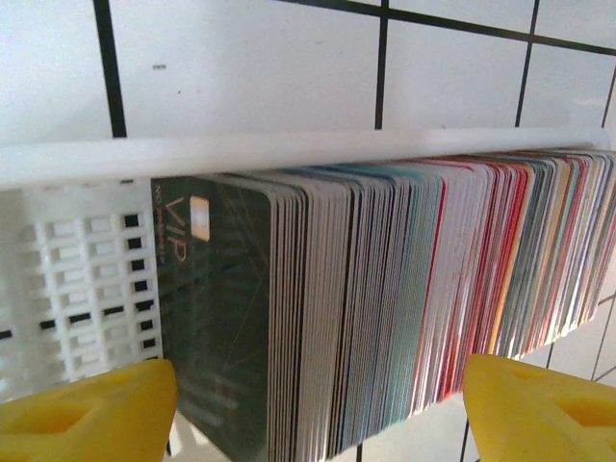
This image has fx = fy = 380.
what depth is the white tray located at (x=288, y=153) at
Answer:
9.6 centimetres
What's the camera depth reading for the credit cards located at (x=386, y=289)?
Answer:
10.6 centimetres
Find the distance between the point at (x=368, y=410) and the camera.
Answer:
11.6 centimetres
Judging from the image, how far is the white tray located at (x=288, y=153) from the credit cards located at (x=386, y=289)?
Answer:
4.6 centimetres
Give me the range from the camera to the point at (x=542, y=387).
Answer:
7.0 centimetres
